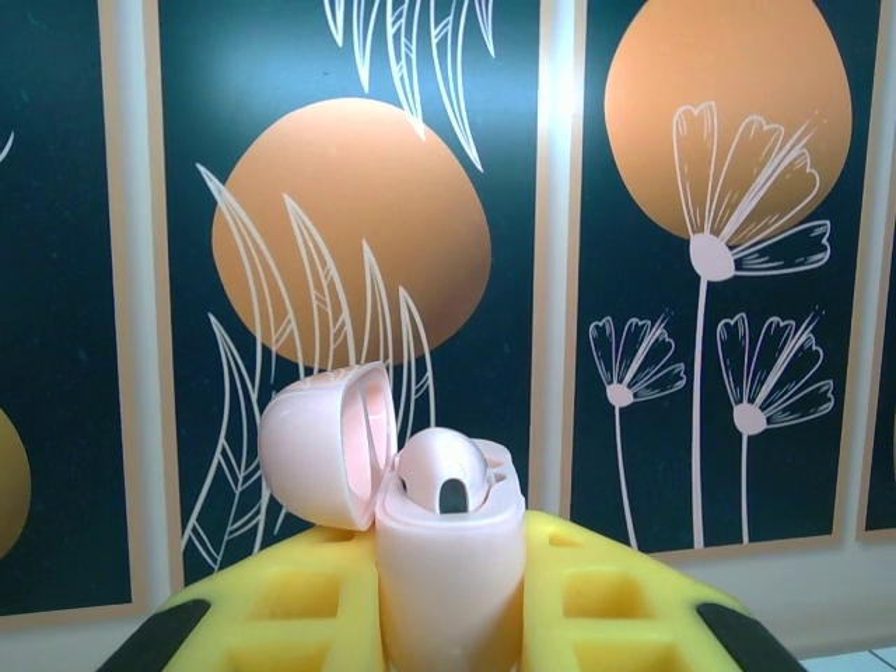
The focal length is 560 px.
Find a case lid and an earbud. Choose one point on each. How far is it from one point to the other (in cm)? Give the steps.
Case lid: pixel (328, 437), depth ≈ 7.2 cm
Earbud: pixel (443, 468), depth ≈ 7.0 cm
Offset in the image plane ≈ 1.5 cm
Depth offset = 7.2 − 7.0 = 0.2 cm
Distance = √(offset in the image plane² + depth offset²) = √(1.5² + 0.2²) = 1.5 cm
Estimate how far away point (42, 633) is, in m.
0.454
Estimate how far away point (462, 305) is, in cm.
49.1
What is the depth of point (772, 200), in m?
0.539
